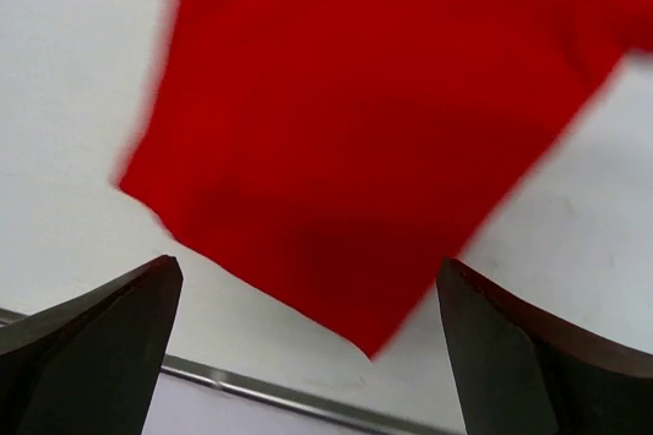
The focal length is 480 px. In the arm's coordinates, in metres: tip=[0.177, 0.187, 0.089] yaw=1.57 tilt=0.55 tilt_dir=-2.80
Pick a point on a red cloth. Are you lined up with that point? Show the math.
Red cloth: at (370, 75)
Going straight down, the gripper lands at: (350, 191)
Error right in the image ≈ 0.008 m
Error up in the image ≈ 0.052 m
Image right, in the arm's axes = (cos(yaw), sin(yaw)) = (cos(1.57), sin(1.57)) = (0.001, 1.000)
Image up, in the arm's axes = (-sin(yaw), cos(yaw)) = (-1.000, 0.001)
Move = error right × image right + error up × image up = 0.008 × (0.001, 1.000) + 0.052 × (-1.000, 0.001) = (-0.052, 0.008) m
Target = tip + move = (0.177, 0.187) + (-0.052, 0.008) = (0.125, 0.195) m
Length of the move = √((-0.052)² + 0.008²) = 0.053 m
Lined up (within 0.02 m)? 0.053 ≥ 0.02, so no
